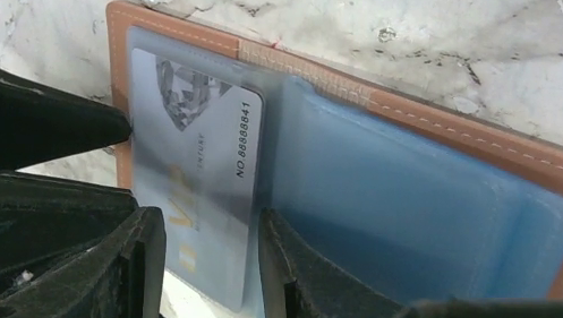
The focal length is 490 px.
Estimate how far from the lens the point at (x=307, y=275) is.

I'd estimate 3.6 inches.

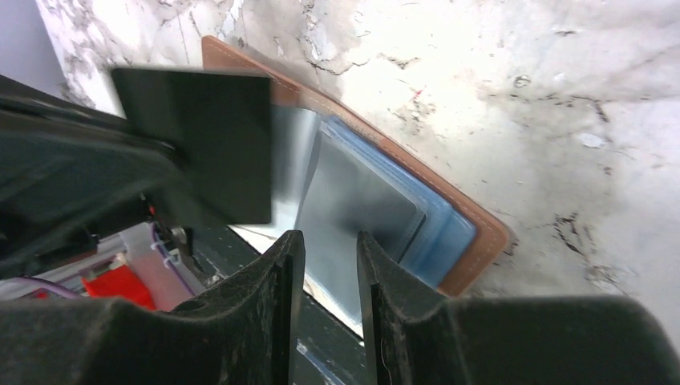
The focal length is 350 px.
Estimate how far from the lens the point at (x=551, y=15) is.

I'd estimate 3.3 inches.

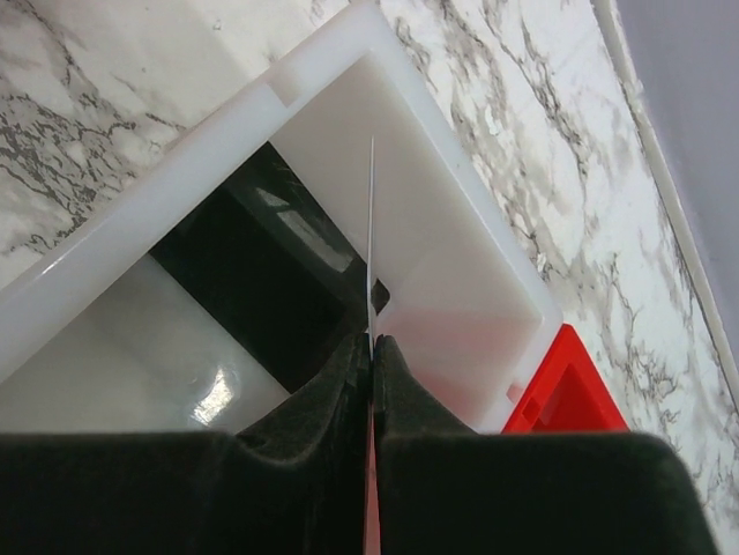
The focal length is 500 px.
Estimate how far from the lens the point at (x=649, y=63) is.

I'd estimate 13.5 inches.

